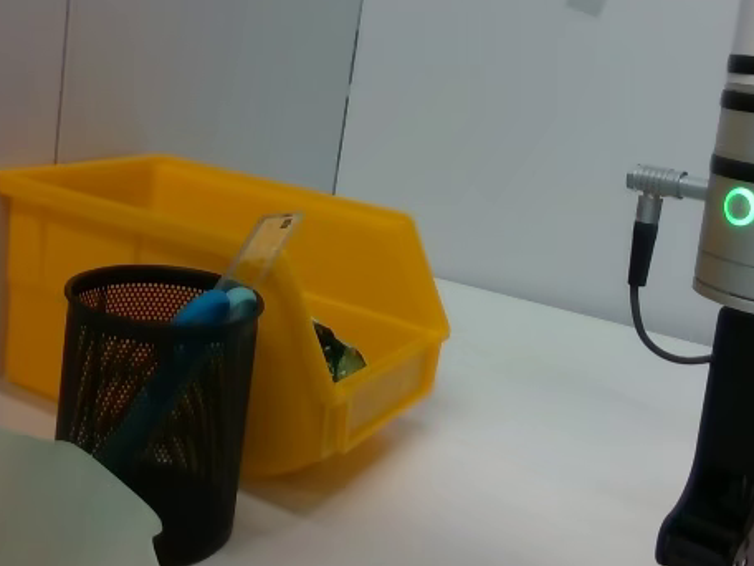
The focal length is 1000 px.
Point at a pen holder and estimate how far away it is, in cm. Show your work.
Location: (131, 363)
Edge pixels: (60, 403), (244, 428)
Size in the image = sqrt((244 - 60)**2 + (428 - 403)**2) = 186 px
Real size ~ 7.6 cm
Depth = focal length * real size / size in the image = 1000 * 7.6 / 186 = 40.9 cm
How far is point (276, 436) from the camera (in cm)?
47.3
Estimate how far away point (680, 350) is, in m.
0.817
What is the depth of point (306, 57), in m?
0.842
